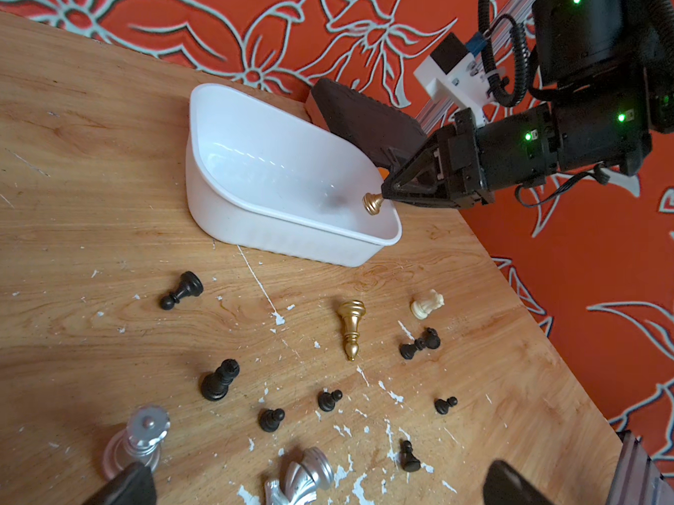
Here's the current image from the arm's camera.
> To grab the black pawn at x=188, y=289 from the side while staying clear of the small gold pawn at x=353, y=310, approach from its right or left side, camera's view?
left
> Tap the small gold pawn at x=353, y=310 on its side farthest from the black pawn at x=188, y=289. Does it scoot right or left as the camera sees it?
left
